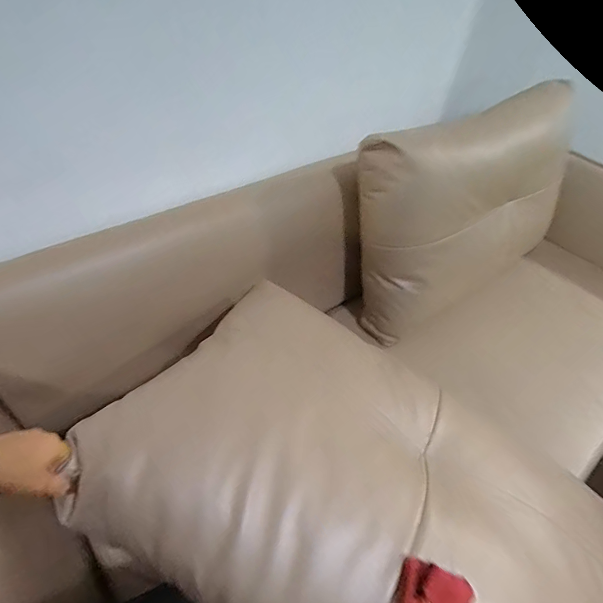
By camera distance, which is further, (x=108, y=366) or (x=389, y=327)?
(x=389, y=327)

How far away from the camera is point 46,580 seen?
1.708 feet

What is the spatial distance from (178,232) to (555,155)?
101.7 cm

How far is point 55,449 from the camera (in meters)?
0.43

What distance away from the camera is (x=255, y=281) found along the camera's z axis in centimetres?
87.7

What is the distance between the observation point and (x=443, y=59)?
115.1 cm

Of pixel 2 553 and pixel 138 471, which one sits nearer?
pixel 138 471

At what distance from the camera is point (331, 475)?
482 millimetres

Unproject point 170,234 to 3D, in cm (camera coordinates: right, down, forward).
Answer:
(-25.0, -12.9, 75.7)

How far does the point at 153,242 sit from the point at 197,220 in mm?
93

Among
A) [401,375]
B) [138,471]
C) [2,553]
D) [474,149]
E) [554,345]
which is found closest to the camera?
[138,471]

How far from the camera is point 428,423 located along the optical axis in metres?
0.62

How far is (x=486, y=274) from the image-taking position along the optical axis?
103.6 cm

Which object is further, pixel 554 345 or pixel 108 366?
pixel 554 345

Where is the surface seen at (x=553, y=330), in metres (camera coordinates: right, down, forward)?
(0.670, 0.078, 1.049)

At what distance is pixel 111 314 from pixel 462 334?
0.85 metres

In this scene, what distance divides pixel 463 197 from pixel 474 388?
1.502ft

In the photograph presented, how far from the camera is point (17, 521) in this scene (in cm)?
51.3

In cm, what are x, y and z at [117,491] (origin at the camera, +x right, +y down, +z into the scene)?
(-20.3, 20.9, 43.7)

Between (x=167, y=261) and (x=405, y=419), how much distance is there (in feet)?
1.70

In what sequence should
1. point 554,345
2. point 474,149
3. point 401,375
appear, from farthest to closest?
point 554,345 > point 474,149 > point 401,375

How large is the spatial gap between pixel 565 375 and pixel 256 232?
2.654 feet

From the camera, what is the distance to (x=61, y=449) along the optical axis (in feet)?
1.44
